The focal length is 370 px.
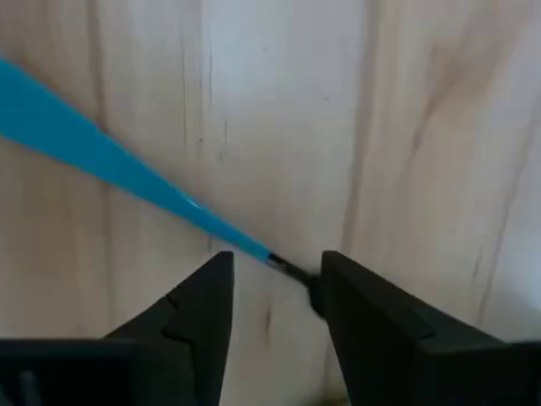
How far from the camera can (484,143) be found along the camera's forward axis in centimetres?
13.7

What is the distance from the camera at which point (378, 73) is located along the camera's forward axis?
117 mm

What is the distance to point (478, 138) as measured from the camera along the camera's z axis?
0.135 metres

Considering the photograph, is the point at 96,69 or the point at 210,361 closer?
the point at 210,361

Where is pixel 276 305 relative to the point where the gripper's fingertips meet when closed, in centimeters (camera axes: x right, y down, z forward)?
(-0.1, 1.6, 1.7)

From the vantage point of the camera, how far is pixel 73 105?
3.64 inches

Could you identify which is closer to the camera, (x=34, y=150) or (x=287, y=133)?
(x=34, y=150)

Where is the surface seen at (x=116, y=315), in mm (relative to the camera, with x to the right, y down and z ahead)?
(-48, 35, 110)

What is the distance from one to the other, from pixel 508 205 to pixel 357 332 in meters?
0.104

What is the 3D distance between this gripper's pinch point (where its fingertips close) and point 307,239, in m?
0.019

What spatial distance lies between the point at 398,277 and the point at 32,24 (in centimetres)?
14.0

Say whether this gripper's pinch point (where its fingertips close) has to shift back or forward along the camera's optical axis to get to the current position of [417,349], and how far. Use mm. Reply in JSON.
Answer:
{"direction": "back", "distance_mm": 50}

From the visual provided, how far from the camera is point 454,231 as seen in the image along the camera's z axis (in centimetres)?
14.3

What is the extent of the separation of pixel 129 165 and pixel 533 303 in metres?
0.177

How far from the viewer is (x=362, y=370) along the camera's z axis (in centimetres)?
7.9

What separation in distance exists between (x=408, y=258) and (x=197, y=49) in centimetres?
10.3

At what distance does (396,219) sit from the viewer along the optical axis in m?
0.133

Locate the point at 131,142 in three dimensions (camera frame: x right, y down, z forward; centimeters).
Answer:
(-3.9, -1.7, 9.9)

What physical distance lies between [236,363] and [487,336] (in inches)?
3.44

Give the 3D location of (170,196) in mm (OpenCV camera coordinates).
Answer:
(-29, -2, 105)

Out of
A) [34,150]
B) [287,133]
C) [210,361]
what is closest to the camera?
[210,361]

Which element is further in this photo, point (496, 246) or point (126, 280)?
point (496, 246)

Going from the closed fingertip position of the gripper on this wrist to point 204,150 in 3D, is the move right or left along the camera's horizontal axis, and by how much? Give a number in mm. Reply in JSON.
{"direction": "left", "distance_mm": 22}

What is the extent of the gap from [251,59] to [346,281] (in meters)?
0.066

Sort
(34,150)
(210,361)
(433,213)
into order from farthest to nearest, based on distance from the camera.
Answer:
1. (433,213)
2. (34,150)
3. (210,361)

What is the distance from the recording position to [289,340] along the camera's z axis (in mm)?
132

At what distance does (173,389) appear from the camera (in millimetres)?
48
